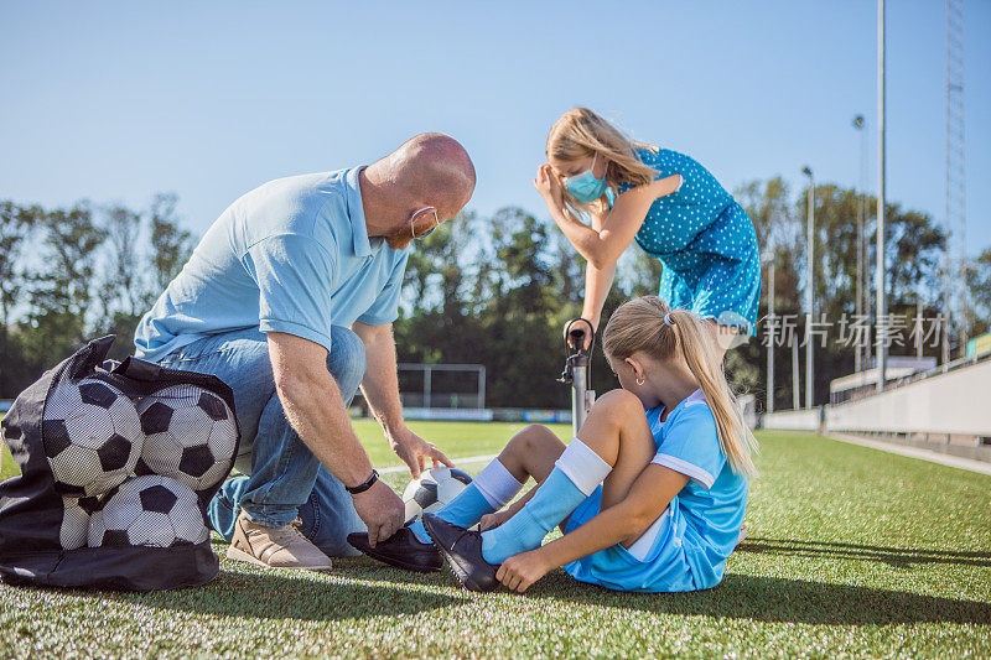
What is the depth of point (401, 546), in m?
2.42
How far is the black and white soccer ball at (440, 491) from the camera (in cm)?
326.4
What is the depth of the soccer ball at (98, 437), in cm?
201.2
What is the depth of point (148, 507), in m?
2.07
